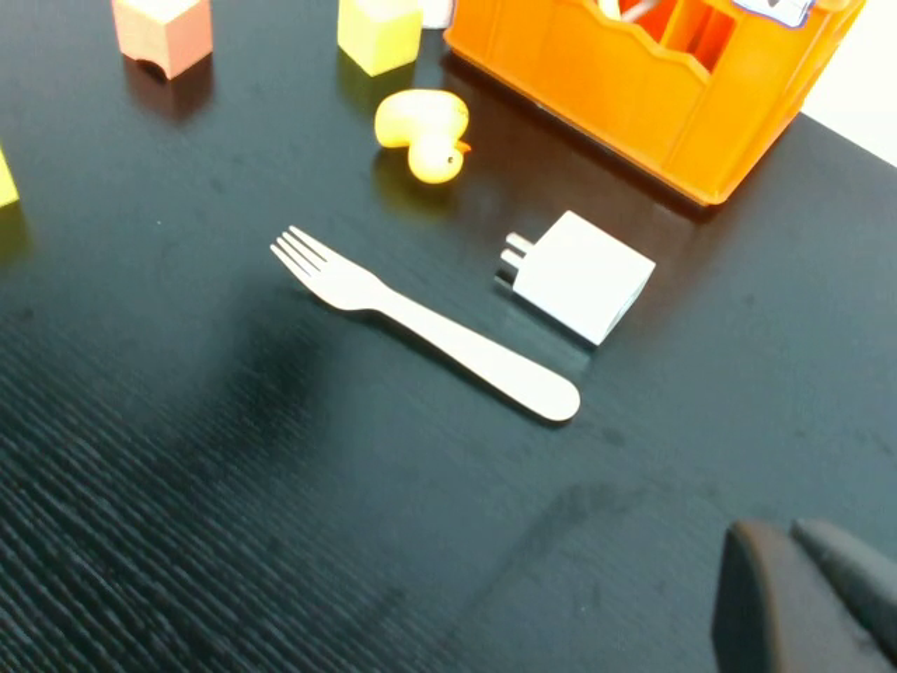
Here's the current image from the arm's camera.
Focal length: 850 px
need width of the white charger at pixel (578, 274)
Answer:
6.7cm.
